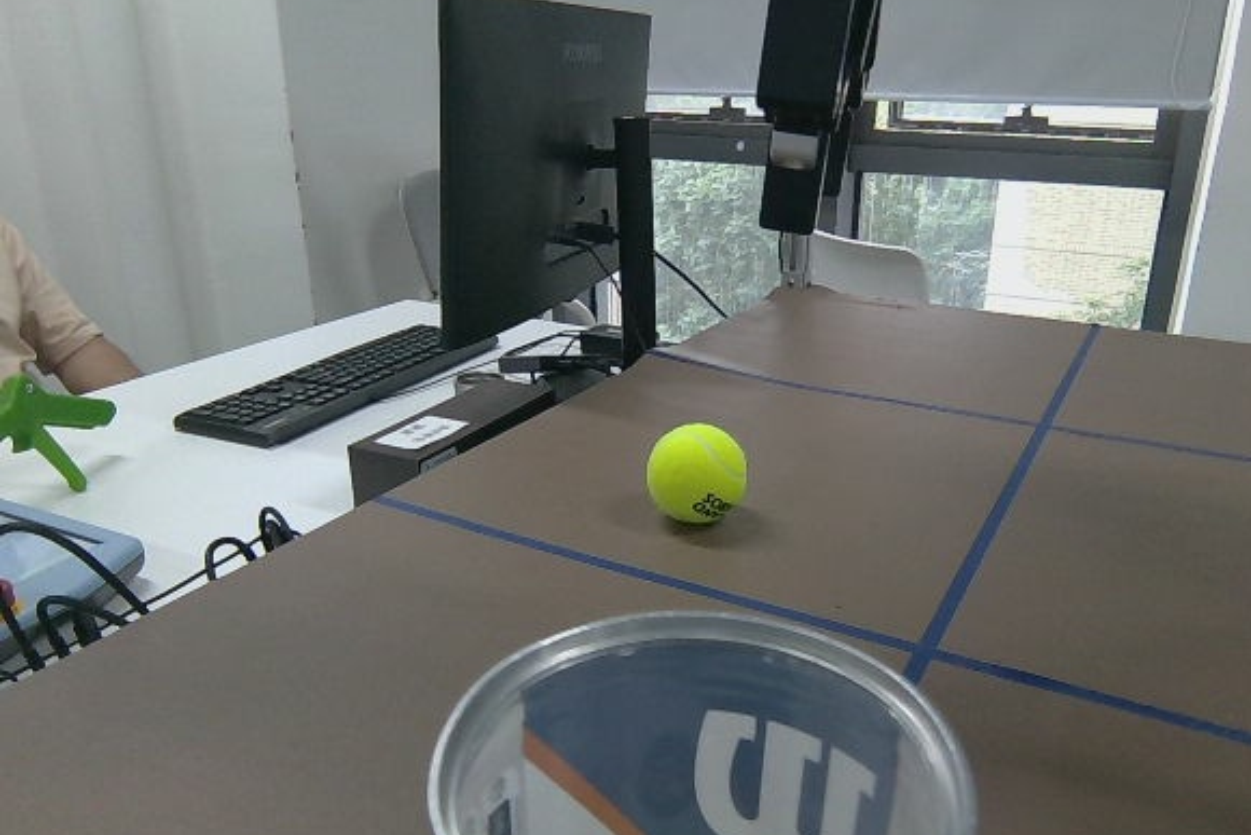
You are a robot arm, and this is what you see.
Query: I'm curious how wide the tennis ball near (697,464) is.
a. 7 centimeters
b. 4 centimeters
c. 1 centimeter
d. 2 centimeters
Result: a
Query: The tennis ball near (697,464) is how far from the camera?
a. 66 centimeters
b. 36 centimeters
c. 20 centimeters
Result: a
